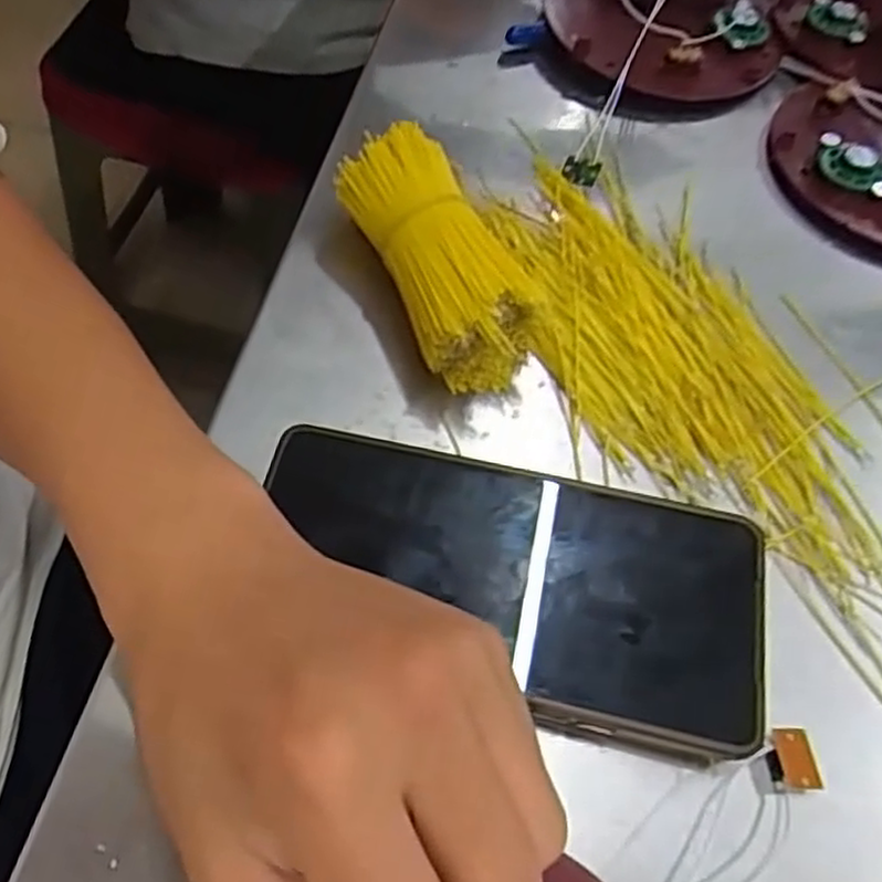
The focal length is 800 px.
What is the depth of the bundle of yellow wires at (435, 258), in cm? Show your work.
Opposite edges: (372, 135), (506, 391)
Actual size across the view ≈ 11.1 cm
Size in the image = √((506 - 372)² + (391 - 135)²) = 289 px
Distance from the camera = focal length × actual size / size in the image = 800 × 11.1 / 289 = 30.7 cm
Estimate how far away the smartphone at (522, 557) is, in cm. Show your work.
Opposite edges: (263, 485), (765, 595)
Actual size across the view ≈ 16.3 cm
Size in the image = √((765 - 263)² + (595 - 485)²) = 514 px
Distance from the camera = focal length × actual size / size in the image = 800 × 16.3 / 514 = 25.4 cm
